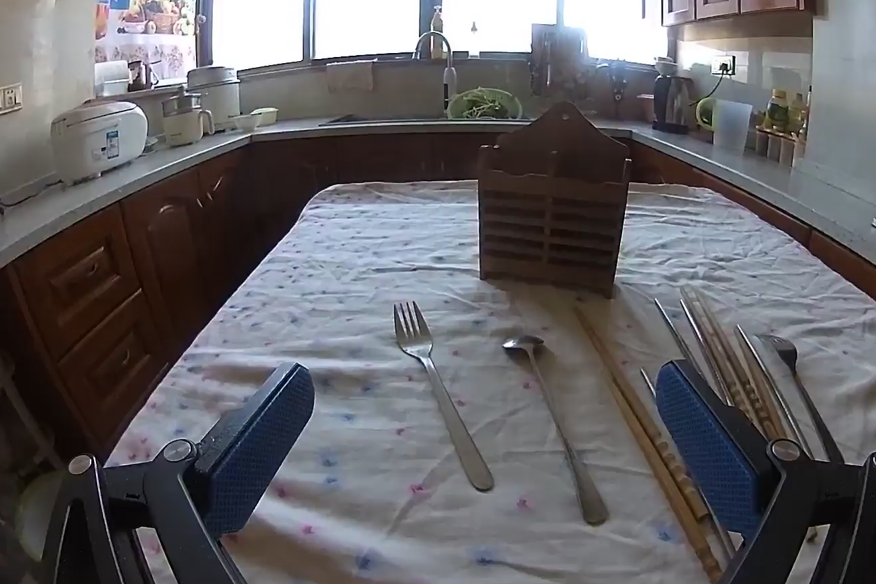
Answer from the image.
Q: Let's figure out how wide the wooden holder at (556, 177) is.
A: 14.3 centimetres
Q: I'm trying to tell which is farther from the camera, the spoon at (593, 510) or the wooden holder at (556, 177).
A: The wooden holder
Q: Can you tell how far the wooden chopstick at (660, 471) is from the camera?
A: 20.4 centimetres
